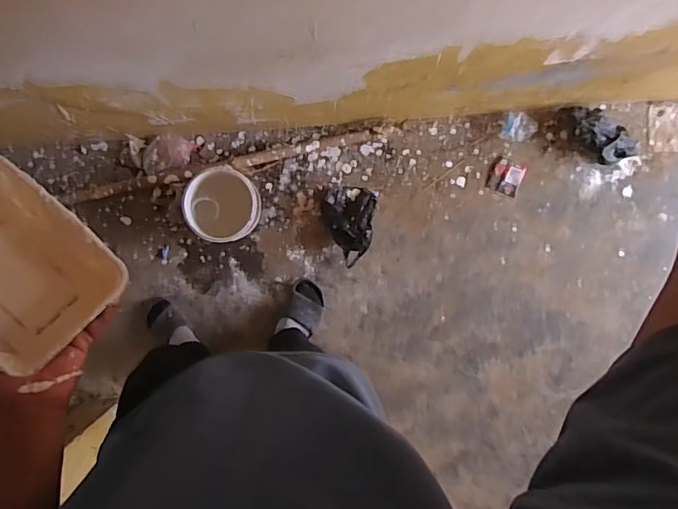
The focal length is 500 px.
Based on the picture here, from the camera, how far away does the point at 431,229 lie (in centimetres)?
143.1

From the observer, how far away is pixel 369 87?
107.4 centimetres

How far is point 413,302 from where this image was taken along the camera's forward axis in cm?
143.8

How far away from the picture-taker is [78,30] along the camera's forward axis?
27.22 inches

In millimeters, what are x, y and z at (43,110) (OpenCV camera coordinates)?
(-603, -294, 985)

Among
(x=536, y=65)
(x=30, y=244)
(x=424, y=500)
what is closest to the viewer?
(x=424, y=500)

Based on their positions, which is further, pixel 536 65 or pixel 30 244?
pixel 536 65

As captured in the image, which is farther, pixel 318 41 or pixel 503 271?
pixel 503 271

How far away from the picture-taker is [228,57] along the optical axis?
84.5 cm

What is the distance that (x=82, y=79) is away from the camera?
0.872m

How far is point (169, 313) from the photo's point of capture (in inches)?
52.07

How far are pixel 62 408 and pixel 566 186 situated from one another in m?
1.370

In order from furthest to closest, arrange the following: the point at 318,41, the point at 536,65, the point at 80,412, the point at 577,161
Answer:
the point at 577,161 → the point at 80,412 → the point at 536,65 → the point at 318,41

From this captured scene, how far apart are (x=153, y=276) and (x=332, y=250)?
506mm

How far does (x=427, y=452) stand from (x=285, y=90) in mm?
1050

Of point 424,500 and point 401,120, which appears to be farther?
point 401,120

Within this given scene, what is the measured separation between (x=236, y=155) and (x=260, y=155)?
69mm

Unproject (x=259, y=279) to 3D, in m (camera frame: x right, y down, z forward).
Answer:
(-0.224, 0.071, 1.399)

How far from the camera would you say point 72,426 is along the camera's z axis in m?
1.239

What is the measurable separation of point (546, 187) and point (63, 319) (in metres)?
1.301

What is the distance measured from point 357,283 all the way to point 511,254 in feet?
1.414

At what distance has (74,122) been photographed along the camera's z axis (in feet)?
3.666

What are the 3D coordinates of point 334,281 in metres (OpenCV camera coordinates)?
(-0.015, 0.075, 1.412)
